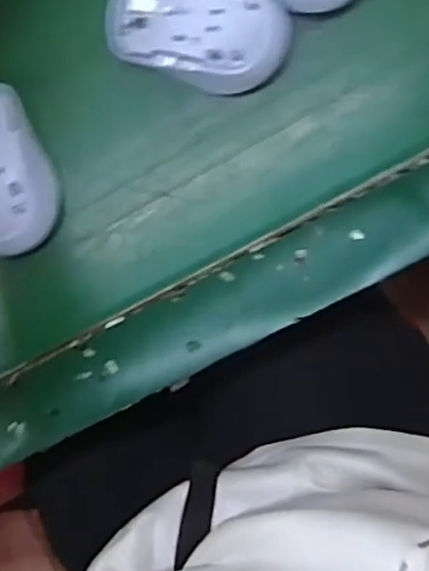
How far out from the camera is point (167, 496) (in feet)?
1.687

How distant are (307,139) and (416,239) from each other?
0.286 ft

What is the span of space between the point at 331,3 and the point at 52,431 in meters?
0.306

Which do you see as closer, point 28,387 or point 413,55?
point 413,55

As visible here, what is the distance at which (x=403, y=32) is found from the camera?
0.388 meters

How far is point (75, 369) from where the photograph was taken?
42.5 centimetres

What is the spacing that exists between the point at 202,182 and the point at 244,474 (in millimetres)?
234

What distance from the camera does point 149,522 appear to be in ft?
1.667

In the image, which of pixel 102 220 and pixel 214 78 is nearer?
pixel 214 78

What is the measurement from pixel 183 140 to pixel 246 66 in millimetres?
65

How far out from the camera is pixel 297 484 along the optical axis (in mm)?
489

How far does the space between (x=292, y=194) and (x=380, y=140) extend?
2.38 inches

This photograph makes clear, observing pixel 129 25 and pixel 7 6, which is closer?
pixel 129 25

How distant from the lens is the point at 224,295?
405 mm

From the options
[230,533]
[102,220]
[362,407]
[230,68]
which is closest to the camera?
[230,68]

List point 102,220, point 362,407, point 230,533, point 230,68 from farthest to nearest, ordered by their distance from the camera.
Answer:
point 362,407 > point 230,533 > point 102,220 > point 230,68

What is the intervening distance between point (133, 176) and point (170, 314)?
0.088 m

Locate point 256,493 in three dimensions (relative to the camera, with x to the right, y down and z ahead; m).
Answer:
(0.032, 0.155, 0.495)

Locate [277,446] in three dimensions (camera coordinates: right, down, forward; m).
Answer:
(0.051, 0.130, 0.534)

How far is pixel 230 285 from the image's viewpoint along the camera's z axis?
404 mm

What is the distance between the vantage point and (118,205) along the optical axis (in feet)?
1.379

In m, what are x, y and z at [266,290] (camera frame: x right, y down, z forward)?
(0.032, 0.003, 0.401)

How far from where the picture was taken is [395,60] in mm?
390
